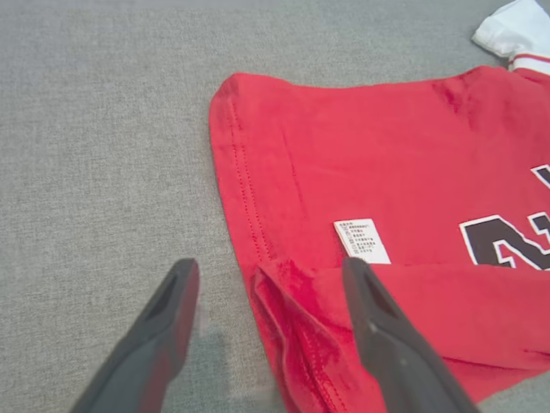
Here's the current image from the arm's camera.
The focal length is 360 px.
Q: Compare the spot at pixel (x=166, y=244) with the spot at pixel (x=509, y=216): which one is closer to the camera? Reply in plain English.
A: The spot at pixel (x=166, y=244), I think.
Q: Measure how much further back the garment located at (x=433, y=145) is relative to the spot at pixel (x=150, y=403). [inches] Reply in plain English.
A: The garment located at (x=433, y=145) sits 7 in further back.
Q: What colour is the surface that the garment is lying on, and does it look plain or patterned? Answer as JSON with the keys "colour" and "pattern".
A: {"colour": "grey", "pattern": "plain"}
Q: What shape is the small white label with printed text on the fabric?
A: Roughly rectangular
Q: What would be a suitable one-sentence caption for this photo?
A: A two-fingered gripper hovers over a partly folded red garment with bold black lettering edged in white.
